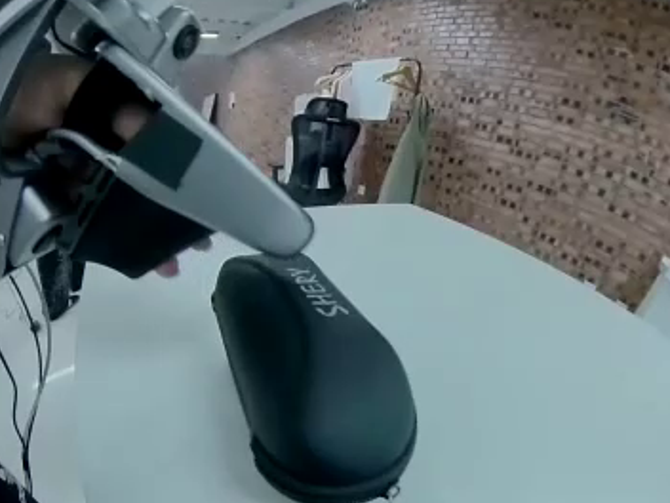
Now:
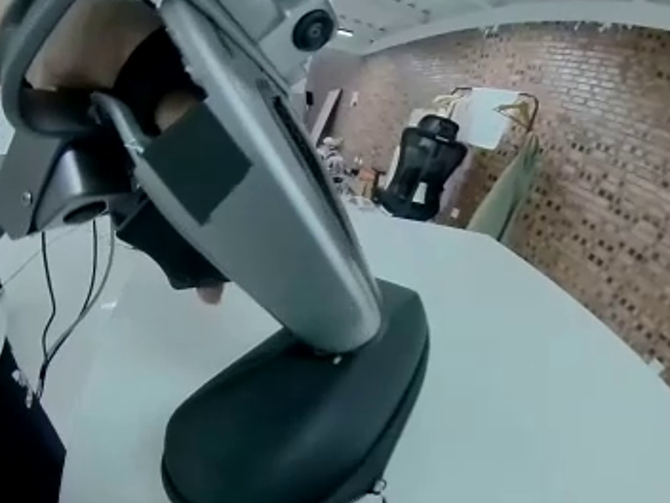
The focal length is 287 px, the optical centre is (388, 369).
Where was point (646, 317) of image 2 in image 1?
[568, 245]
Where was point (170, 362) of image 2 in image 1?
[170, 408]
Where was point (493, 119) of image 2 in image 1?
[379, 89]
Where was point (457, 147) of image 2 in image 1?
[350, 125]
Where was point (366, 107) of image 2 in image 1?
[246, 105]
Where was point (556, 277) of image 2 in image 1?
[478, 227]
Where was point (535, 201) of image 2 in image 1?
[437, 160]
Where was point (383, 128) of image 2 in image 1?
[269, 122]
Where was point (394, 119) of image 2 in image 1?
[278, 110]
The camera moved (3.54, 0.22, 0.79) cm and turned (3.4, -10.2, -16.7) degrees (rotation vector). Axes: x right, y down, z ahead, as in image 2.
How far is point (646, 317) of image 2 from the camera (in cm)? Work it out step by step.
In image 1: (568, 245)
Lens distortion: too large to triangulate
Depth ~ 140.6 cm
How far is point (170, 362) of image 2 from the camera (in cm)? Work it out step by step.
In image 1: (170, 408)
Lens distortion: too large to triangulate
Depth ~ 15.8 cm
